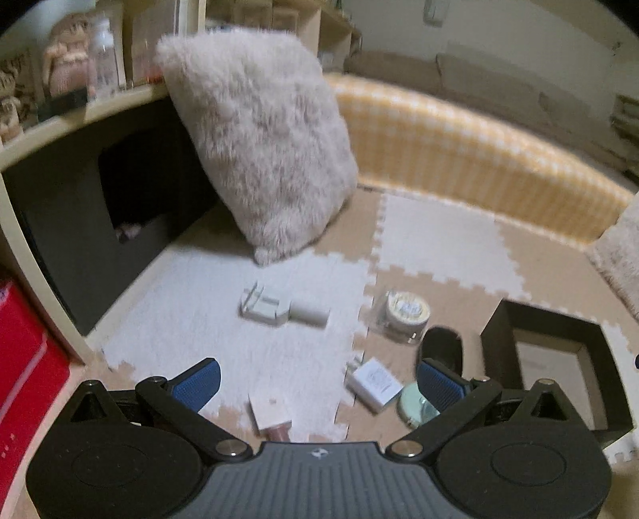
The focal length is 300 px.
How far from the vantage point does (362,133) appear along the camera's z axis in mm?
571

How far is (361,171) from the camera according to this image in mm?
656

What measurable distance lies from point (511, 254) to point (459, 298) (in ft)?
0.758

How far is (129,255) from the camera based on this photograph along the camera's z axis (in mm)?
363

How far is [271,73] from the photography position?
0.320 meters

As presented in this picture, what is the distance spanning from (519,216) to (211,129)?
0.693 metres

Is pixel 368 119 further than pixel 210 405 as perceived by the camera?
Yes

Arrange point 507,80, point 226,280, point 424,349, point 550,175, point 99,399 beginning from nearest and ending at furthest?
point 99,399
point 424,349
point 226,280
point 550,175
point 507,80

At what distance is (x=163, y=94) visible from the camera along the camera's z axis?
0.286 meters

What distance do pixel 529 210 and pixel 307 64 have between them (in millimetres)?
595

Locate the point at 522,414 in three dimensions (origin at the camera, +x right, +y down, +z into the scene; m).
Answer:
(0.059, 0.036, 0.066)

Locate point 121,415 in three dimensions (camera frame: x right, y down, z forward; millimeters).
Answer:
(-56, 35, 65)

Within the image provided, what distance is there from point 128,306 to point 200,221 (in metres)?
0.225

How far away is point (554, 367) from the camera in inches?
12.33

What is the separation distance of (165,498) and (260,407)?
0.746 feet

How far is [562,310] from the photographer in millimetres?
405

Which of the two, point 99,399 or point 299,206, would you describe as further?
point 299,206

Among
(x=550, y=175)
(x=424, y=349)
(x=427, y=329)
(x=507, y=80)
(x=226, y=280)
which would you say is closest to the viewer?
(x=424, y=349)

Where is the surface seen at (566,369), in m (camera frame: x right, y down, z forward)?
(0.358, 0.115, 0.309)

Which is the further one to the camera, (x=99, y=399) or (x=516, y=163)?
(x=516, y=163)

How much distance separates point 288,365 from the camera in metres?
0.313

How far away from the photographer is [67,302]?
25.9cm

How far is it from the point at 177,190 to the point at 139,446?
491mm
